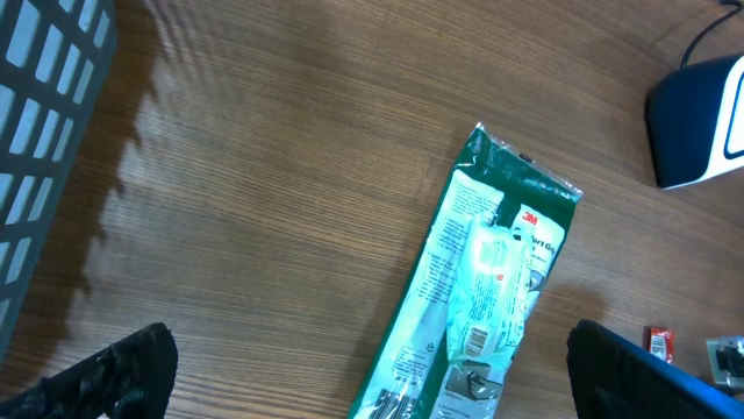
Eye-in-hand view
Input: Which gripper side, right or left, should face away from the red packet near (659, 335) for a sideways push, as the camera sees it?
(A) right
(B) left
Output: (B)
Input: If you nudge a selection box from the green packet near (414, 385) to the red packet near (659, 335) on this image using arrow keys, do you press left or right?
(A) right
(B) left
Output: (A)
